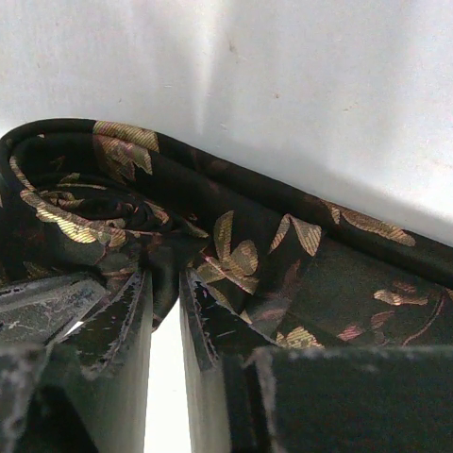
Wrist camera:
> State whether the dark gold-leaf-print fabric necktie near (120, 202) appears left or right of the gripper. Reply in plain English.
From the hand's current position, the dark gold-leaf-print fabric necktie near (120, 202) is to the left.
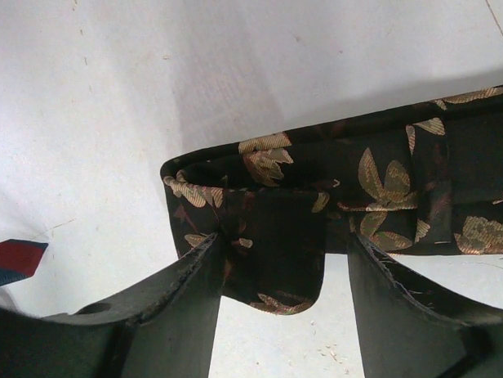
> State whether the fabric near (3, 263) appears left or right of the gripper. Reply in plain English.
From the hand's current position, the fabric near (3, 263) is to the left.
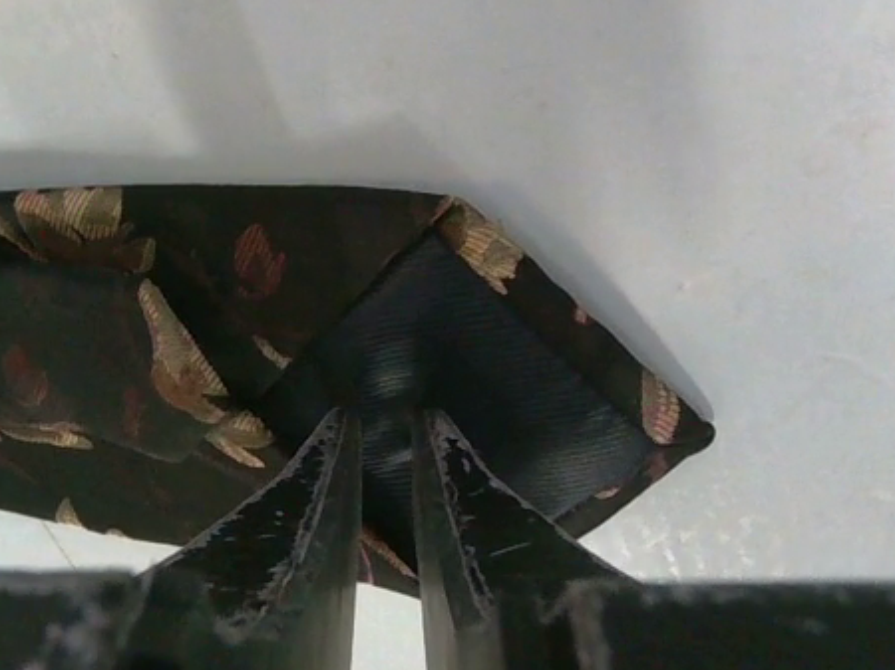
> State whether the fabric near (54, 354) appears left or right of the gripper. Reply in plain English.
From the hand's current position, the fabric near (54, 354) is to the left.
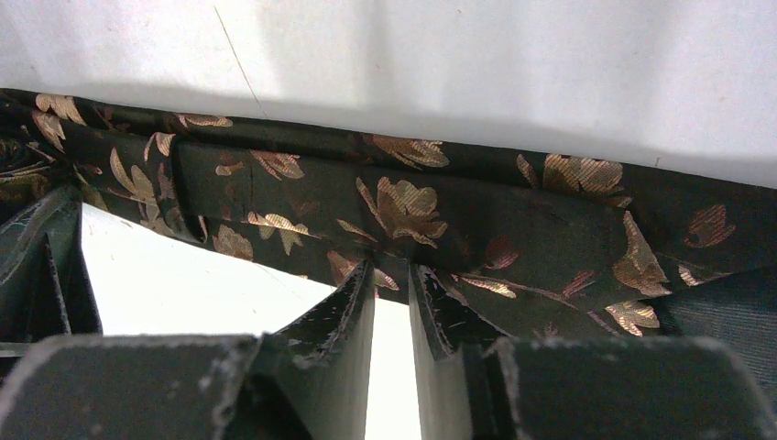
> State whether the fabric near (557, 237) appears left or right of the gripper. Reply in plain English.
From the hand's current position, the fabric near (557, 237) is to the right.
